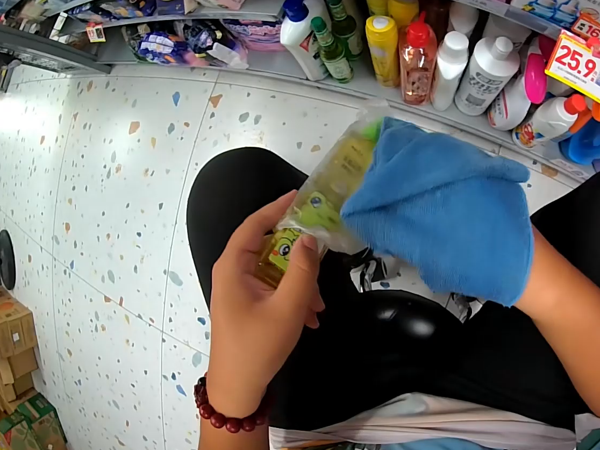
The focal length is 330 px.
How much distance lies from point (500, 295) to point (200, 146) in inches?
34.45

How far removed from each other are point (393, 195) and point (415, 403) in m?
0.25

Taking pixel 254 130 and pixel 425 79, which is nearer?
pixel 425 79

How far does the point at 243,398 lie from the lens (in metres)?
0.21

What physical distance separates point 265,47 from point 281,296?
0.67 metres

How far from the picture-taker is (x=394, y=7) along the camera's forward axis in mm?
437

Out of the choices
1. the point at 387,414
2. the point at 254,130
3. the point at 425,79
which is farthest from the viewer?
the point at 254,130

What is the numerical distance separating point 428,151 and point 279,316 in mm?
139

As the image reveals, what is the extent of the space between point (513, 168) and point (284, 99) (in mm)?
735

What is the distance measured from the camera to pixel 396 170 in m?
0.19

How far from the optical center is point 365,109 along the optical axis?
33.0 cm

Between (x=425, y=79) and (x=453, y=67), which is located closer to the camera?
(x=453, y=67)

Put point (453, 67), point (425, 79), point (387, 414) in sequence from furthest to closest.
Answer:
1. point (425, 79)
2. point (453, 67)
3. point (387, 414)

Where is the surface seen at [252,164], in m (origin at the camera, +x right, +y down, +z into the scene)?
(-0.054, -0.066, 0.356)

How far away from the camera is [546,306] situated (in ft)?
0.55

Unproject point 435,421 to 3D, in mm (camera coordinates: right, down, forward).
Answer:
(134, 207, 282)

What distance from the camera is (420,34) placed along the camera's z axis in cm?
41.4

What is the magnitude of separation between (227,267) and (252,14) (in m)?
0.49

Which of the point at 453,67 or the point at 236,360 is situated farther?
the point at 453,67

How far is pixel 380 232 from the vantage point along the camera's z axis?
20.1 centimetres

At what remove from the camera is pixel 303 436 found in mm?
333

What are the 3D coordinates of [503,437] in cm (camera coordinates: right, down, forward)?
(20.7, 22.9, 25.0)

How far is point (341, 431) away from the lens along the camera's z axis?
308 mm
